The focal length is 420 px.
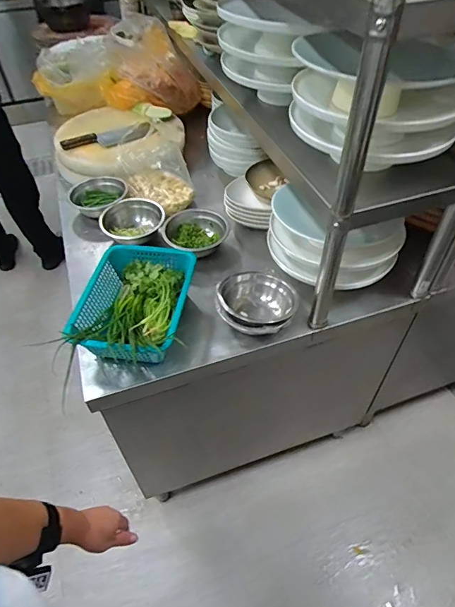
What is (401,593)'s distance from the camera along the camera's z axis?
1282mm

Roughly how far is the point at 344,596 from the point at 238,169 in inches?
53.40

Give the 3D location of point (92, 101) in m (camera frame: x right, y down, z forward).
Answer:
(-0.539, -0.801, 1.650)

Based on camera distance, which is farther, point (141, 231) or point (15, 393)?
point (15, 393)

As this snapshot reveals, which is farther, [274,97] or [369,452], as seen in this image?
[369,452]

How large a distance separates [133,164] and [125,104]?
43.4 centimetres

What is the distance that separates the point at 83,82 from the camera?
158.7cm

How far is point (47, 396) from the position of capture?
1699 millimetres

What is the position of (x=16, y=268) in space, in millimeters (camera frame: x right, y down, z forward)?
(-1138, -188, 2236)

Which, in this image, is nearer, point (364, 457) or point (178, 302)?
point (178, 302)

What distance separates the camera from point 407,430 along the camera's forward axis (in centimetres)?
160.2

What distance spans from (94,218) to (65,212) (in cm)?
9.5

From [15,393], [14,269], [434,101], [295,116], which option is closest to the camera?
[434,101]

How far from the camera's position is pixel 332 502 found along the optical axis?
1436mm

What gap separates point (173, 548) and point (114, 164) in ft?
4.03

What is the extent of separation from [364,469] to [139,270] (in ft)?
3.68

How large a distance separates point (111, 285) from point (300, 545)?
1.05m

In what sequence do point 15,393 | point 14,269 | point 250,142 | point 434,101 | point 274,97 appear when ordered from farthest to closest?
point 14,269, point 15,393, point 250,142, point 274,97, point 434,101

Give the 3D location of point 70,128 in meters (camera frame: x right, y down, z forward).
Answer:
(-0.513, -0.570, 1.354)

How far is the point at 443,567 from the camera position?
1326mm

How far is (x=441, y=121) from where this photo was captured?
67.3cm

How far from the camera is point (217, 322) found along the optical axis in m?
0.97

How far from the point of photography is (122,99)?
1.46 metres
